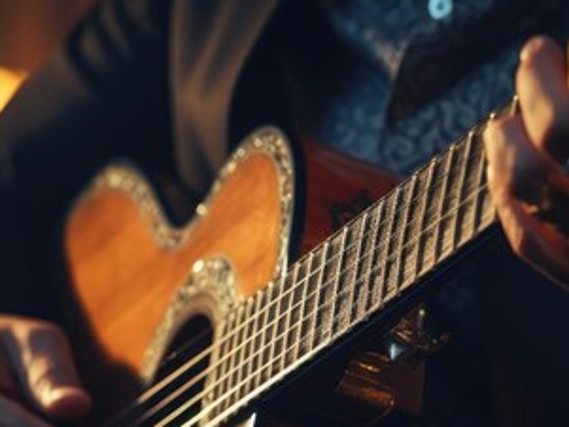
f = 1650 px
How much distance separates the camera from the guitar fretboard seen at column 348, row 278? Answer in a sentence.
Relative to the camera, the guitar fretboard seen at column 348, row 278 sits at a depth of 1.117 m.
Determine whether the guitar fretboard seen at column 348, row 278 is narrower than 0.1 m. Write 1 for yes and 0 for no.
1
